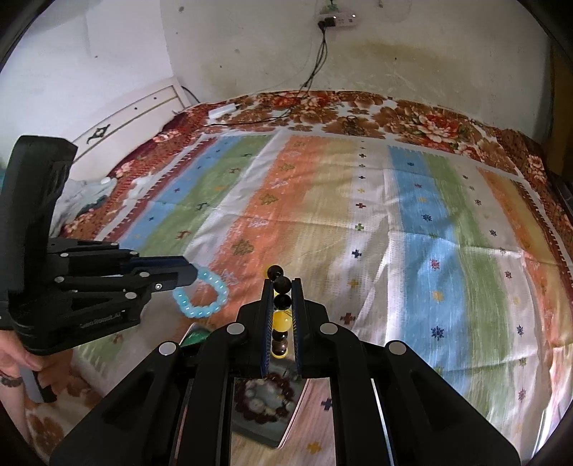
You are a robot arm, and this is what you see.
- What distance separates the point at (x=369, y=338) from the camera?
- 23.7 centimeters.
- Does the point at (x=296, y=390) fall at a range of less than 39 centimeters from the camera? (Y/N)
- Y.
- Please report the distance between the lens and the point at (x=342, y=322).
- 26.4 centimeters.
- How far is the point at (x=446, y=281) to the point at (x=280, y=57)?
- 106.8 centimeters.
